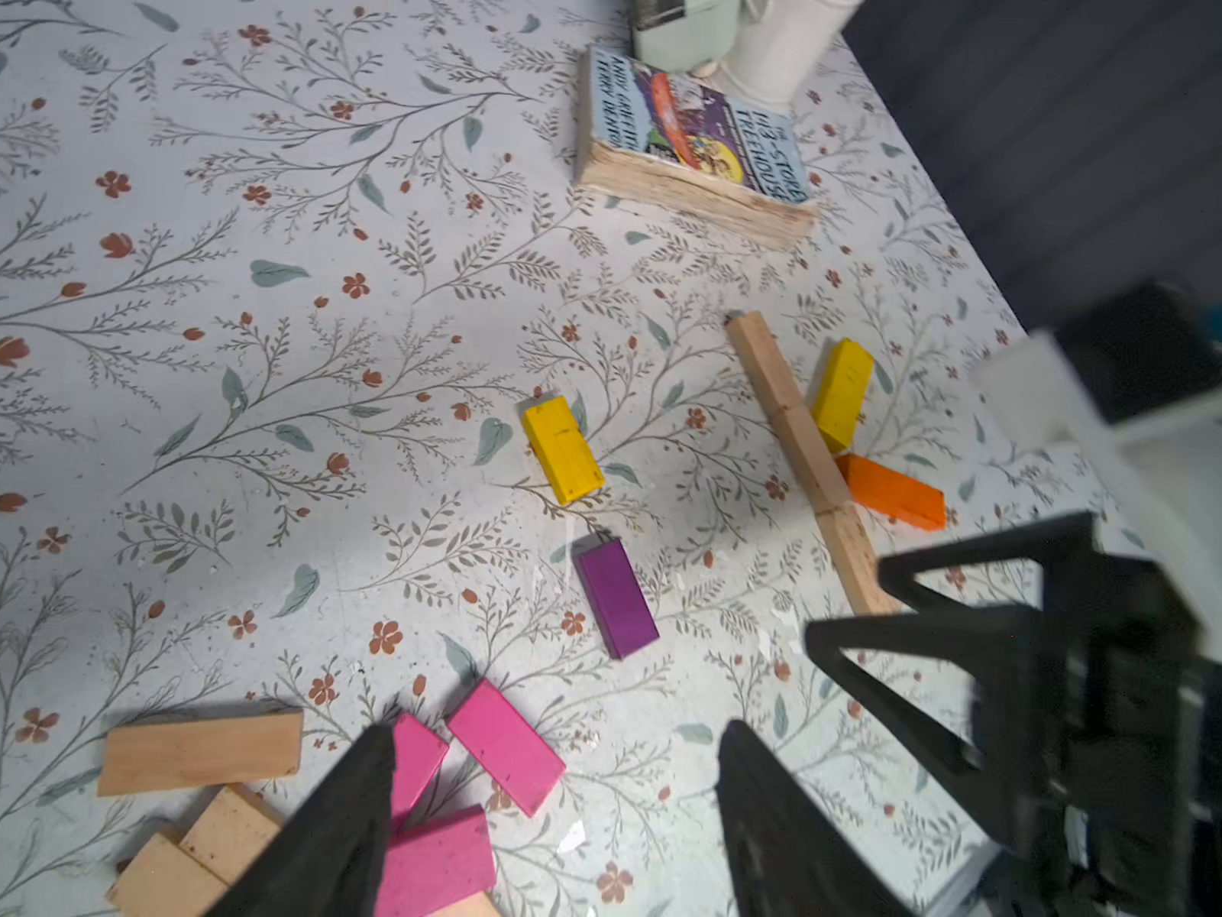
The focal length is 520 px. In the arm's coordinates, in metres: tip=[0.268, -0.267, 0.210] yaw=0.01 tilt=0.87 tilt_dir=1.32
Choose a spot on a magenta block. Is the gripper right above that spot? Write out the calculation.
Magenta block: at (504, 743)
Going straight down, the gripper lands at: (445, 694)
Offset right in the picture ≈ 0.030 m
Offset up in the picture ≈ -0.020 m
Picture right, in the arm's axes = (cos(yaw), sin(yaw)) = (cos(0.01), sin(0.01)) = (1.000, 0.010)
Picture up, in the arm's axes = (-sin(yaw), cos(yaw)) = (-0.010, 1.000)
Move = offset right × picture right + offset up × picture up = 0.030 × (1.000, 0.010) + (-0.020) × (-0.010, 1.000) = (0.030, -0.020) m
New position = tip + move = (0.268, -0.267) + (0.030, -0.020) = (0.298, -0.287) m
Length of the move = √(0.030² + (-0.020)²) = 0.036 m
Lined up (within 0.02 m)? 0.036 ≥ 0.02, so no
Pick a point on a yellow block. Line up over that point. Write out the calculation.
Yellow block: at (560, 447)
Going straight down, the gripper lands at: (445, 694)
Offset right in the picture ≈ 0.059 m
Offset up in the picture ≈ 0.130 m
Picture right, in the arm's axes = (cos(yaw), sin(yaw)) = (cos(0.01), sin(0.01)) = (1.000, 0.010)
Picture up, in the arm's axes = (-sin(yaw), cos(yaw)) = (-0.010, 1.000)
Move = offset right × picture right + offset up × picture up = 0.059 × (1.000, 0.010) + 0.130 × (-0.010, 1.000) = (0.058, 0.131) m
New position = tip + move = (0.268, -0.267) + (0.058, 0.131) = (0.326, -0.136) m
Length of the move = √(0.058² + 0.131²) = 0.143 m
Lined up before moving (within 0.02 m)? 0.143 ≥ 0.02, so no
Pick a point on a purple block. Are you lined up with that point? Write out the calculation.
Purple block: at (611, 584)
Going straight down, the gripper lands at: (445, 694)
Offset right in the picture ≈ 0.090 m
Offset up in the picture ≈ 0.054 m
Picture right, in the arm's axes = (cos(yaw), sin(yaw)) = (cos(0.01), sin(0.01)) = (1.000, 0.010)
Picture up, in the arm's axes = (-sin(yaw), cos(yaw)) = (-0.010, 1.000)
Move = offset right × picture right + offset up × picture up = 0.090 × (1.000, 0.010) + 0.054 × (-0.010, 1.000) = (0.089, 0.055) m
New position = tip + move = (0.268, -0.267) + (0.089, 0.055) = (0.357, -0.212) m
Length of the move = √(0.089² + 0.055²) = 0.105 m
Lined up (within 0.02 m)? 0.105 ≥ 0.02, so no
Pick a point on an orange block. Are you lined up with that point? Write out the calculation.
Orange block: at (881, 488)
Going straight down, the gripper lands at: (445, 694)
Offset right in the picture ≈ 0.306 m
Offset up in the picture ≈ 0.127 m
Picture right, in the arm's axes = (cos(yaw), sin(yaw)) = (cos(0.01), sin(0.01)) = (1.000, 0.010)
Picture up, in the arm's axes = (-sin(yaw), cos(yaw)) = (-0.010, 1.000)
Move = offset right × picture right + offset up × picture up = 0.306 × (1.000, 0.010) + 0.127 × (-0.010, 1.000) = (0.305, 0.130) m
New position = tip + move = (0.268, -0.267) + (0.305, 0.130) = (0.573, -0.137) m
Length of the move = √(0.305² + 0.130²) = 0.332 m
Lined up (within 0.02 m)? 0.332 ≥ 0.02, so no
